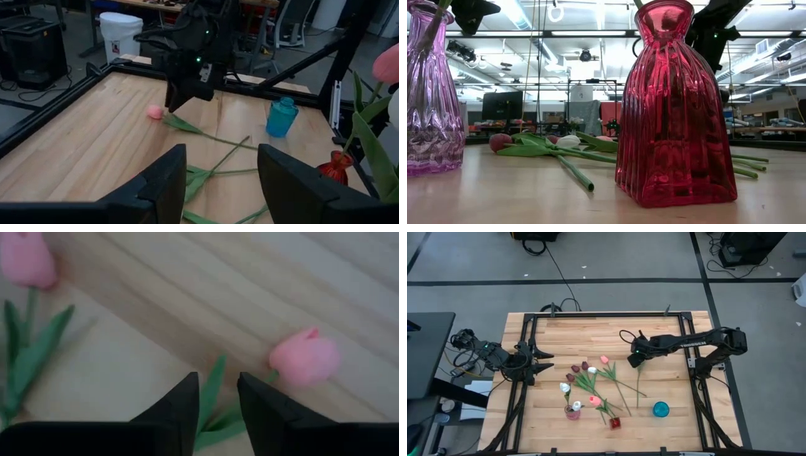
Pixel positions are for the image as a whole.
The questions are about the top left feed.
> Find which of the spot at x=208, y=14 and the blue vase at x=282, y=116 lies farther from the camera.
blue vase at x=282, y=116
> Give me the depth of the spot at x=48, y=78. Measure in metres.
2.28
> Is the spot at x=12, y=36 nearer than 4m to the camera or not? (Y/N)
Y
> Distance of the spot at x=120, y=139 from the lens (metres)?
0.52
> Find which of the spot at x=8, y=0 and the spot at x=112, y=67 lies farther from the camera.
spot at x=8, y=0
